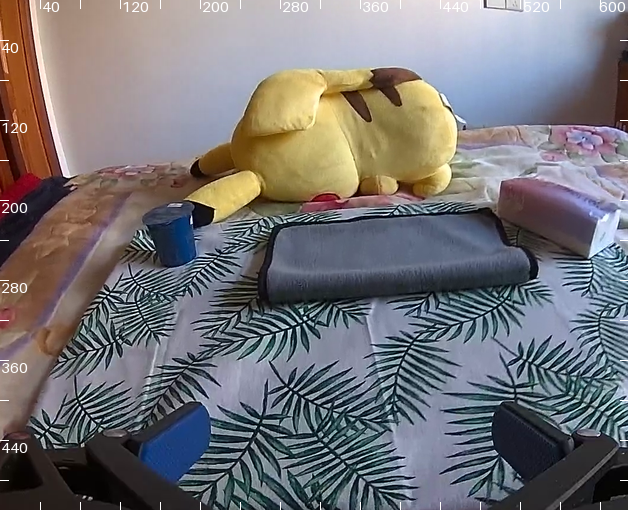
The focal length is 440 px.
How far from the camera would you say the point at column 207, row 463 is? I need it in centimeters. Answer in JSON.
{"result_cm": 27.2}
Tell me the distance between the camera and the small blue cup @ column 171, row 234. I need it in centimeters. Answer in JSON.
{"result_cm": 50.7}
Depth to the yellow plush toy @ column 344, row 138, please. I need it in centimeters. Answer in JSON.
{"result_cm": 68.7}
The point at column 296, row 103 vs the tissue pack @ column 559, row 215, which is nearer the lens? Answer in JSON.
{"result": "tissue pack @ column 559, row 215"}
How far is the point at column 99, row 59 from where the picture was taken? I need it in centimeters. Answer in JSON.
{"result_cm": 150.9}
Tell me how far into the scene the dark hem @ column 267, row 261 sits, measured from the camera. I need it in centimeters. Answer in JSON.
{"result_cm": 48.3}
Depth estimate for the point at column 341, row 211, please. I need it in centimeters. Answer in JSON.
{"result_cm": 62.3}
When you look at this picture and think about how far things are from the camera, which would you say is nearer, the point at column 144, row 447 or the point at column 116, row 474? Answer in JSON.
{"result": "point at column 116, row 474"}
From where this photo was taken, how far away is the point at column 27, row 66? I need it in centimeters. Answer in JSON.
{"result_cm": 138.2}
